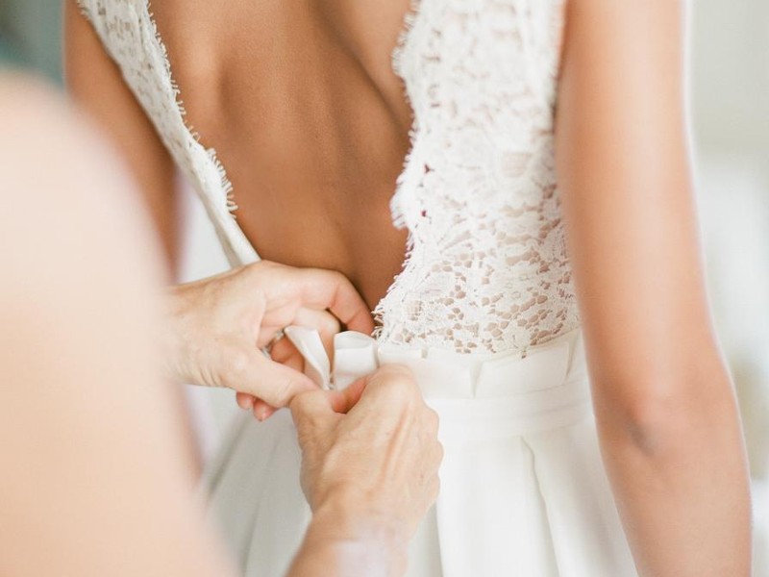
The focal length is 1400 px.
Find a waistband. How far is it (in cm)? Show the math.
Pixel: (467, 382)
Edge pixels: (285, 333), (588, 399)
Apparent size = sqrt((588 - 285)**2 + (399 - 333)**2) = 310 px
Actual size ~ 22.0 cm
Depth = focal length * actual size / apparent size = 1400 * 22.0 / 310 = 99.4 cm
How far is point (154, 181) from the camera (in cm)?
113.2
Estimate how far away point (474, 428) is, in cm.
99.6
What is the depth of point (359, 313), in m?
1.013
